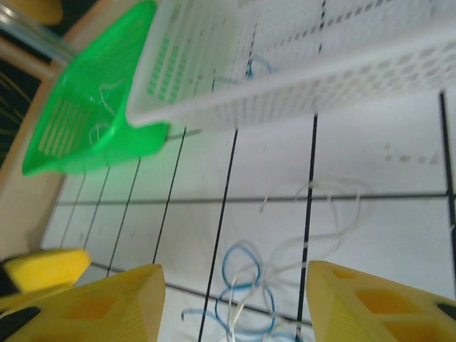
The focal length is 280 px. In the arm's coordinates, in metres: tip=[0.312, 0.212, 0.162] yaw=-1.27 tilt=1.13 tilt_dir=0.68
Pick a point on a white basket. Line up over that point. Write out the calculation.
White basket: pixel (335, 37)
Where the gripper would land: (367, 307)
Error right in the image ≈ 0.035 m, after correcting for the viewing angle (in raw pixels, the point is left of the landing spot)
Error up in the image ≈ 0.252 m
Image right, in the arm's axes = (cos(yaw), sin(yaw)) = (cos(-1.27), sin(-1.27)) = (0.296, -0.955)
Image up, in the arm's axes = (-sin(yaw), cos(yaw)) = (0.955, 0.296)
Move = error right × image right + error up × image up = 0.035 × (0.296, -0.955) + 0.252 × (0.955, 0.296) = (0.251, 0.041) m
Target = tip + move = (0.312, 0.212) + (0.251, 0.041) = (0.563, 0.253) m
Length of the move = √(0.251² + 0.041²) = 0.254 m
Lined up before moving (within 0.02 m)? 0.254 ≥ 0.02, so no
